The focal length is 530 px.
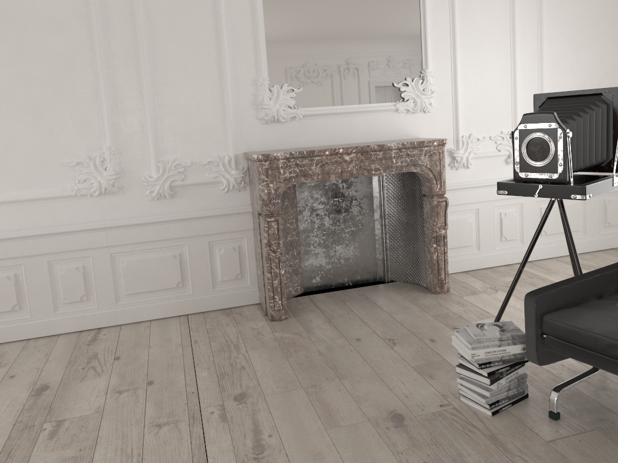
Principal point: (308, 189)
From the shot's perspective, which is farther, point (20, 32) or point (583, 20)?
point (583, 20)

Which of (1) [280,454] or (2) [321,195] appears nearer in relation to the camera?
(1) [280,454]

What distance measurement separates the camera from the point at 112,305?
13.3ft

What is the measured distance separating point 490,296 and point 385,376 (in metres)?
1.54

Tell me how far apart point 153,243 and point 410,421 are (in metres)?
2.38

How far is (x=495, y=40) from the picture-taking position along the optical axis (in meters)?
4.69

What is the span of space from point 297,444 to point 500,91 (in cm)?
356

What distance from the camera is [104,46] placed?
152 inches

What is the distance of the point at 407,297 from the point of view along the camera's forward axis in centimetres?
426

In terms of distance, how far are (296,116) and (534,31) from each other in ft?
7.69

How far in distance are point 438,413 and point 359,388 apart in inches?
18.0

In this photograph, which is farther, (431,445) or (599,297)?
(599,297)

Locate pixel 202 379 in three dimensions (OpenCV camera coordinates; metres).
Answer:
(-0.62, 1.11, 3.11)

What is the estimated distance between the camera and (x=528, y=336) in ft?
8.19

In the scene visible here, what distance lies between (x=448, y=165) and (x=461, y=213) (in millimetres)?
456

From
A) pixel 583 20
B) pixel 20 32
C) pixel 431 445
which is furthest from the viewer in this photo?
pixel 583 20

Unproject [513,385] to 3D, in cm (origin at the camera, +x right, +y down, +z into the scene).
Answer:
(100, 97, 262)

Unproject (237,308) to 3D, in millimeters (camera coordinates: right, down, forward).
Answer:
(-574, 960, 4282)

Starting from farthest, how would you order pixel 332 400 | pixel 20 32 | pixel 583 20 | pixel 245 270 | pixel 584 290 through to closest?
pixel 583 20 → pixel 245 270 → pixel 20 32 → pixel 332 400 → pixel 584 290

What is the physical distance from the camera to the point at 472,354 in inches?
99.8

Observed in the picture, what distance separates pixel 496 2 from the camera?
15.3 feet

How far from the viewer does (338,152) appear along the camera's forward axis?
12.8ft

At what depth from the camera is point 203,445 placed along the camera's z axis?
96.8 inches
